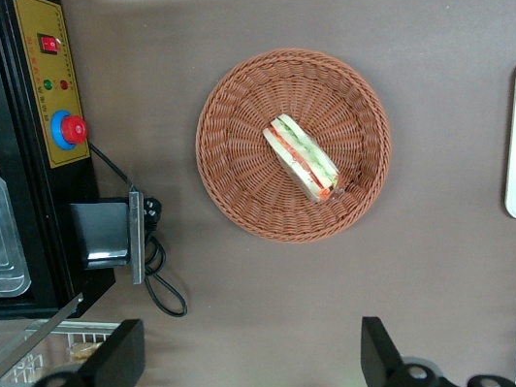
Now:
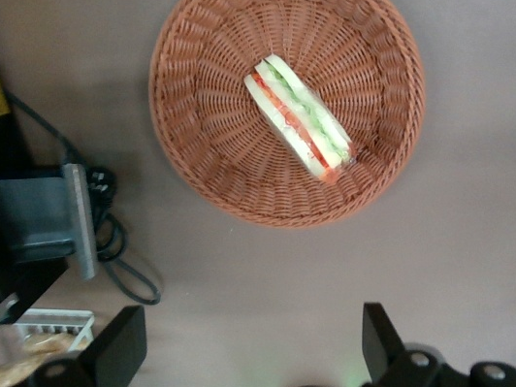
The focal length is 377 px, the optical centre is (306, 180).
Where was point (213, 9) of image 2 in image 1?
[243, 84]
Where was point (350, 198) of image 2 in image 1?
[341, 218]
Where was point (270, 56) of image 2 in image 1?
[281, 115]
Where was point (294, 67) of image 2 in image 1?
[298, 122]
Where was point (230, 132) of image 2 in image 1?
[250, 170]
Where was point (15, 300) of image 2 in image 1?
[81, 298]
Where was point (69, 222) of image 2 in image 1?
[126, 238]
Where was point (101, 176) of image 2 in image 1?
[151, 204]
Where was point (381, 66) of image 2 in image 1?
[360, 121]
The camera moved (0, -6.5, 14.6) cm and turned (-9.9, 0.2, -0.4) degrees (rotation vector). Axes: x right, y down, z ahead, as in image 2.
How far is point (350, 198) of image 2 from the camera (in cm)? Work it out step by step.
In image 1: (341, 218)
Lens distortion: small
Without the rotation = (341, 218) rotated by (9.9, -0.2, 0.4) degrees = (340, 153)
Parallax in y = 153 - 198 = -45 px
Pixels from centre = 153 - 180 = -27 px
Depth = (focal length × move down - pixels from centre × move ahead) / parallax = (377 × (-6.5) - (-27) × 14.6) / (-45) = (-2450.5 - (-394.2)) / (-45) = -2056.3 / (-45) = 45.7 cm
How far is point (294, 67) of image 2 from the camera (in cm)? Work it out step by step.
In image 1: (298, 122)
Lens distortion: small
Without the rotation = (298, 122) rotated by (9.9, -0.2, 0.4) degrees = (297, 53)
Parallax in y = 53 - 67 = -14 px
Pixels from centre = 53 - 180 = -127 px
Depth = (focal length × move down - pixels from centre × move ahead) / parallax = (377 × (-6.5) - (-127) × 14.6) / (-14) = (-2450.5 - (-1854.2)) / (-14) = -596.3 / (-14) = 42.6 cm
